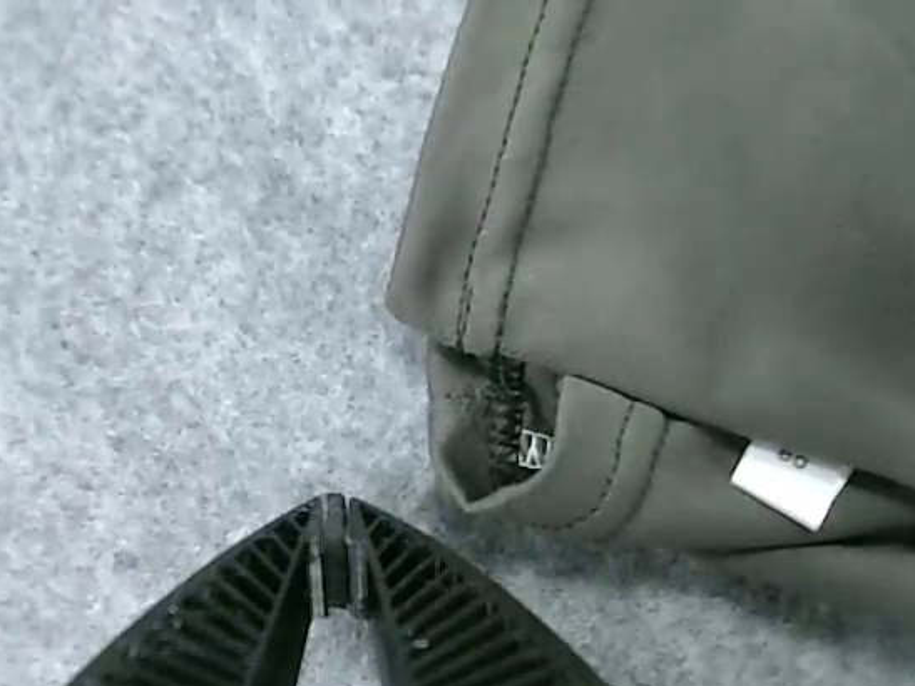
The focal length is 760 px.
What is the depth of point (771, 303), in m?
0.117
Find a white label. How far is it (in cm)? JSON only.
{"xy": [792, 482], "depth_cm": 11.8}
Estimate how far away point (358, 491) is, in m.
0.132
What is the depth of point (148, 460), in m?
0.134
